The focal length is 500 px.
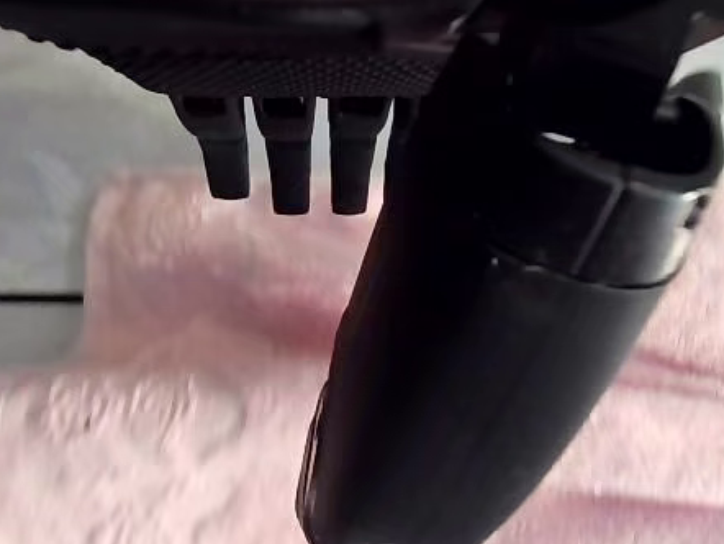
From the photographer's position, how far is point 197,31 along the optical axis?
0.06m

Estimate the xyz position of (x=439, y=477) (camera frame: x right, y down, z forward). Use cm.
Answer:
(1.0, 2.5, 6.2)

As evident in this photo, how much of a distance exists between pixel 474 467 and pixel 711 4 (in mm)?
57

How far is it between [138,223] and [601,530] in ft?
0.86

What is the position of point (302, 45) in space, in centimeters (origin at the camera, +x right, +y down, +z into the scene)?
(-0.8, -2.9, 6.3)

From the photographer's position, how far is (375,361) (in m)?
0.06

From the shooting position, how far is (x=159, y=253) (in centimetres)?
25.3

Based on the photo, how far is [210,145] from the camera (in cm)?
14.0

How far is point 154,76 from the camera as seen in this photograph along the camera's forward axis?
8.0 centimetres

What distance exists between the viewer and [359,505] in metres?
0.07

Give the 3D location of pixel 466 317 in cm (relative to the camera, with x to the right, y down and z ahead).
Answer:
(1.1, 0.5, 5.3)

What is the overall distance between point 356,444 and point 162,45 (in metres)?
0.06

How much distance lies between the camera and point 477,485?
62 mm

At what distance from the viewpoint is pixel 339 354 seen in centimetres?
6.7

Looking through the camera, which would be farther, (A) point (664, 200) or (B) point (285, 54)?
(B) point (285, 54)

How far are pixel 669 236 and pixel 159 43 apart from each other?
6.4 cm

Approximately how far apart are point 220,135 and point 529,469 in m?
0.11

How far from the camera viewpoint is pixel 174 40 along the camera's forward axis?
6.2 cm

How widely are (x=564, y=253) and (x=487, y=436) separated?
0.02 m
